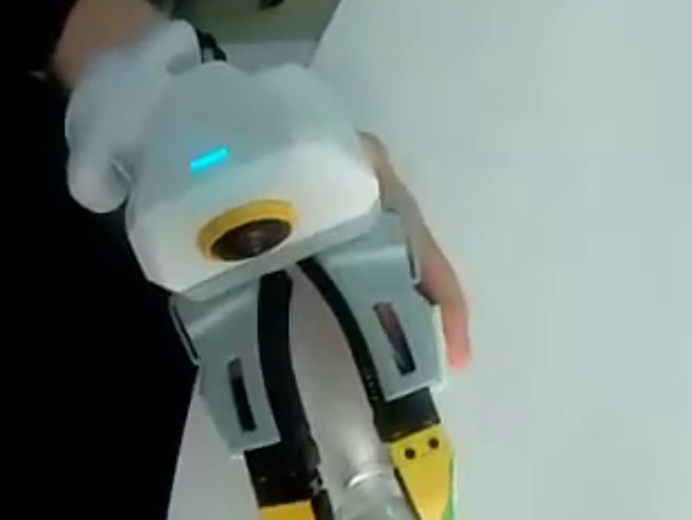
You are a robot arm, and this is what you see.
### depth check: pixel x=375, y=366 vs pixel x=388, y=101, which is farther
Answer in a sentence.
As for pixel x=375, y=366 and pixel x=388, y=101, the farther away is pixel x=388, y=101.

### Depth of pixel x=563, y=225 from the viewer? Answer in a sentence.
The estimated depth of pixel x=563, y=225 from the camera is 238 millimetres.

### Need the farther of pixel x=209, y=236 and pixel x=563, y=117 from the camera. Answer in a sentence.
Between pixel x=209, y=236 and pixel x=563, y=117, the one lying at greater depth is pixel x=563, y=117.

### How far does pixel x=630, y=72 lie from the point of view of this shot? Answer in a sentence.
Pixel x=630, y=72 sits 265 millimetres from the camera.

